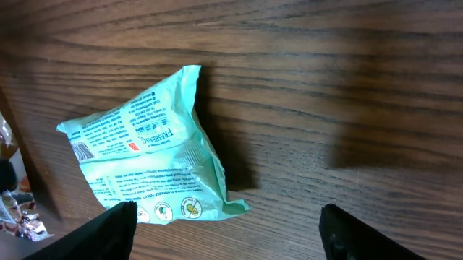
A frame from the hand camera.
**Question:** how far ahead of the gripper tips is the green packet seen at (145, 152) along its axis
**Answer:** around 0.033 metres

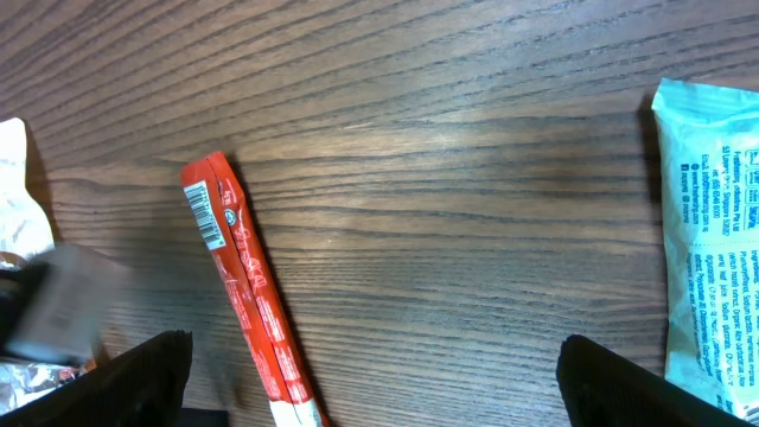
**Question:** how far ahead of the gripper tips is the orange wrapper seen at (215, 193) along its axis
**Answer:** around 0.091 metres

